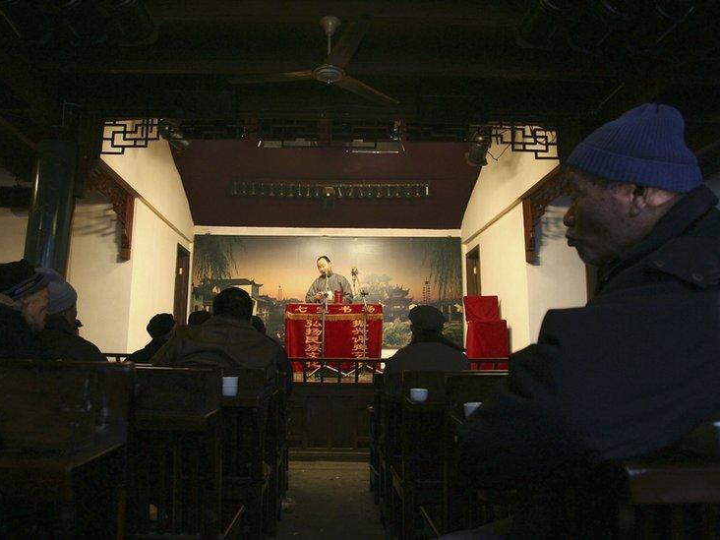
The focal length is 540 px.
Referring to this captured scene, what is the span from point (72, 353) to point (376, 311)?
5.43 metres

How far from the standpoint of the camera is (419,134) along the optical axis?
207 inches

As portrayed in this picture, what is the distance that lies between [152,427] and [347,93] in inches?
156

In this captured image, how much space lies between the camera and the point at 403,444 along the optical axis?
9.27 feet

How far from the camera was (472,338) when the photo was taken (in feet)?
28.5

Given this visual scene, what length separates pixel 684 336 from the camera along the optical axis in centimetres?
80

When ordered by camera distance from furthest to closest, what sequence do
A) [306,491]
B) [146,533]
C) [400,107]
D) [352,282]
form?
1. [352,282]
2. [400,107]
3. [306,491]
4. [146,533]

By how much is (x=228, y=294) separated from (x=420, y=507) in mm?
1576

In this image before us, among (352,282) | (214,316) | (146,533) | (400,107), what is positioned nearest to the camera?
(146,533)

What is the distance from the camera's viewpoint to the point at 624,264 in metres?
1.02

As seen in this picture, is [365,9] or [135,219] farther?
[135,219]

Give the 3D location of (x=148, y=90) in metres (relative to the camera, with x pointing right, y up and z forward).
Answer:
(-1.97, 1.67, 5.02)

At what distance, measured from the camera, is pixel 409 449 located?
9.05 feet

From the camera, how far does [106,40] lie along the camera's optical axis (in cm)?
392

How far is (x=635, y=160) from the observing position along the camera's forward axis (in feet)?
3.41

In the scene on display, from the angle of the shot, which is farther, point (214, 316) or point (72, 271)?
point (72, 271)

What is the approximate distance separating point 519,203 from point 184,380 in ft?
22.1

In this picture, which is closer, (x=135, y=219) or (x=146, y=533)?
(x=146, y=533)

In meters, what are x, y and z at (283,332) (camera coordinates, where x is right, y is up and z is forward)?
(-1.51, -1.25, 10.73)

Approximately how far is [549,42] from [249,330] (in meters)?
2.84

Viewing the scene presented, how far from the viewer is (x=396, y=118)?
16.6 ft

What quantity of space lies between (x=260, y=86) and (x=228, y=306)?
2681 millimetres

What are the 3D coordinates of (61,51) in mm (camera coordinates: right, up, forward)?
(-2371, 1733, 4270)
